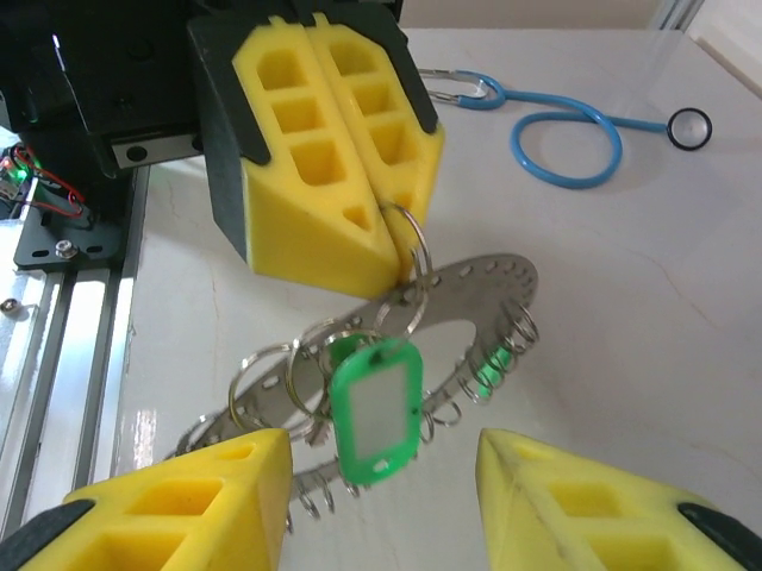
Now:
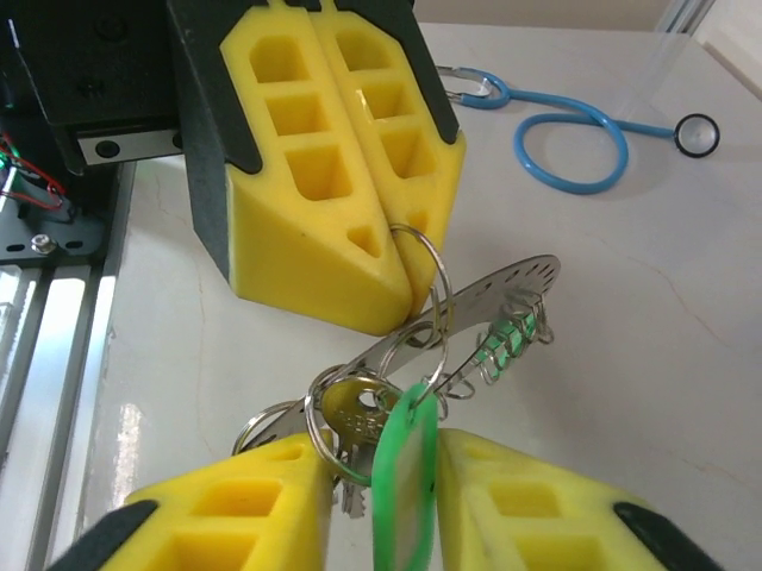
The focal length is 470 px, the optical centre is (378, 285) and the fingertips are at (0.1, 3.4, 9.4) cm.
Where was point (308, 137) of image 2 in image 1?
[308, 133]
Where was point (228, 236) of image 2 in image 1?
[244, 219]
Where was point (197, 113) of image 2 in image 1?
[214, 118]
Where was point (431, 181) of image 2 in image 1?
[414, 166]
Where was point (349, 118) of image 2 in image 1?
[342, 115]
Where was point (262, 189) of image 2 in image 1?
[271, 178]
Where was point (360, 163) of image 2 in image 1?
[352, 153]
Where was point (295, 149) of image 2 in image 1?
[297, 143]
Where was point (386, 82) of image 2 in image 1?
[373, 83]
